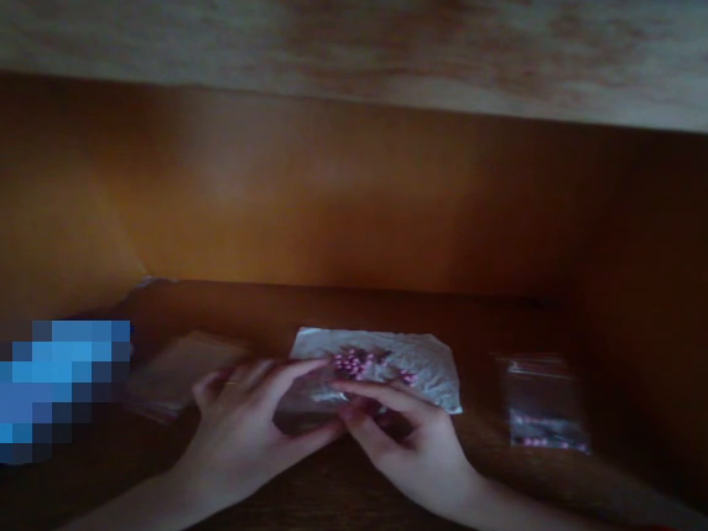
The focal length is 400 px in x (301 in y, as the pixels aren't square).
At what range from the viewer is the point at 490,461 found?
0.932ft

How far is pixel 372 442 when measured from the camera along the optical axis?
0.784ft

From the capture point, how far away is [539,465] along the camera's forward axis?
0.28 m

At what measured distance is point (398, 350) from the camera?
16.42 inches

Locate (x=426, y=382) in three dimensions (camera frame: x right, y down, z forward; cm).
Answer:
(7.2, 15.4, 37.0)

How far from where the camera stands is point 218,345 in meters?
0.40

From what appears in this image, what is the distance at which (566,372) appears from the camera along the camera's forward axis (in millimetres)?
355

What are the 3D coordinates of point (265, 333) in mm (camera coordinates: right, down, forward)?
(-97, 104, 450)

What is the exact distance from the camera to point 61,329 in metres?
0.37

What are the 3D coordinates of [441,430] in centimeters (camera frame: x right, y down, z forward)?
(5.7, 14.3, 23.6)

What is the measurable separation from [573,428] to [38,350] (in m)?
0.46

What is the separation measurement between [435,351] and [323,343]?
0.406 ft

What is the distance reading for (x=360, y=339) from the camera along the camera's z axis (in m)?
0.43

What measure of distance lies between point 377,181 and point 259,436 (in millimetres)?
362

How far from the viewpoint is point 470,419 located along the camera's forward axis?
1.083 ft
